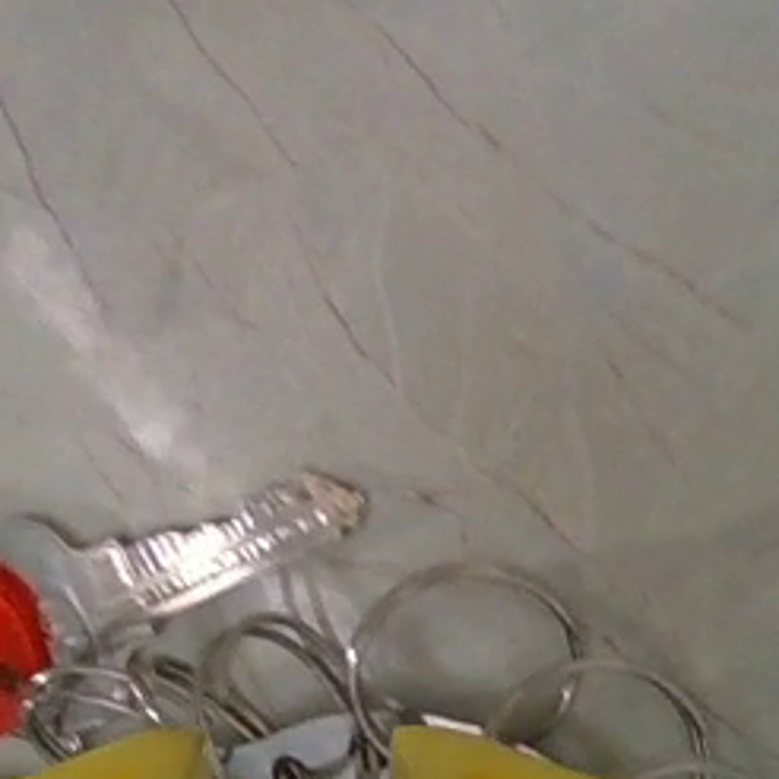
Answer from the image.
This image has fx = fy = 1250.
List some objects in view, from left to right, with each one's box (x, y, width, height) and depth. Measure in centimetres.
1. metal key ring: [22, 665, 136, 95], 14.4 cm
2. metal key ring: [345, 560, 244, 203], 13.1 cm

